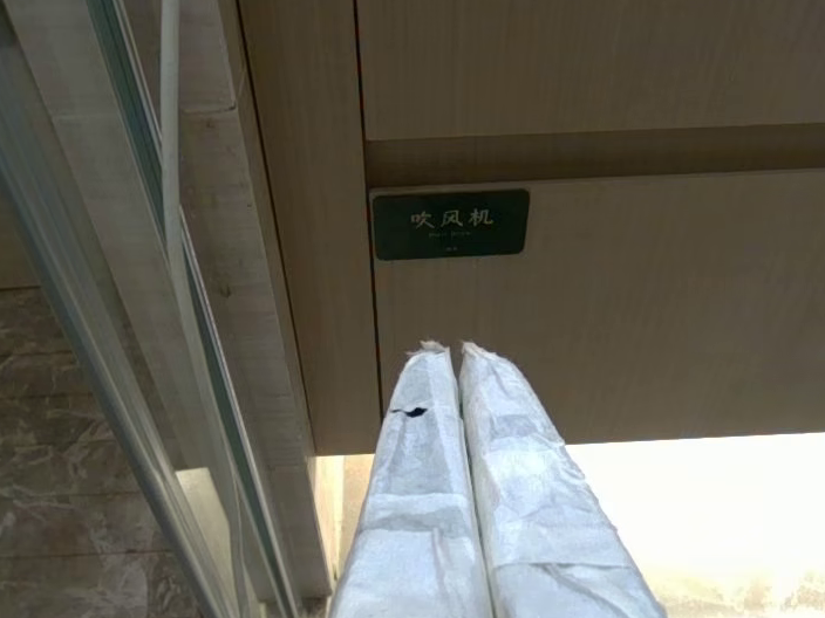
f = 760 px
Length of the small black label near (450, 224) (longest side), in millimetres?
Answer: 101 millimetres
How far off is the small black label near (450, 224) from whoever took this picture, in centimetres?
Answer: 48.8 centimetres
